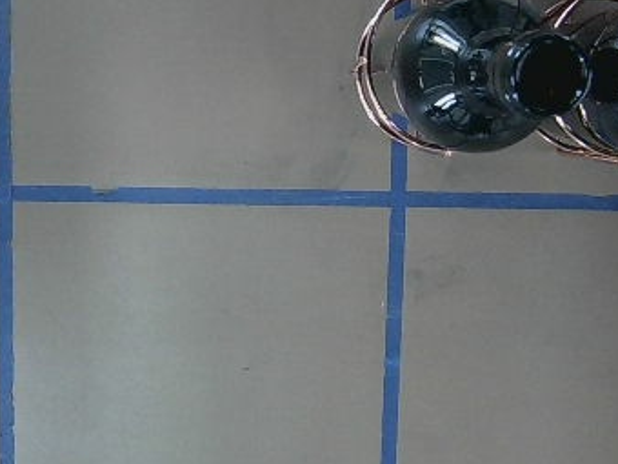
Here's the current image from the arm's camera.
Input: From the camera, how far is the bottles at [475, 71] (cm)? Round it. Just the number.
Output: 32
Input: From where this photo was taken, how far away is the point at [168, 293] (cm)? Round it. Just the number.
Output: 52
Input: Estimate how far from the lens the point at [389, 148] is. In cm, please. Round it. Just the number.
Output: 51
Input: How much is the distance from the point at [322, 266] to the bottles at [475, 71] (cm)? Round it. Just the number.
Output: 22
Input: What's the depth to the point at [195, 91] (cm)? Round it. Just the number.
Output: 51
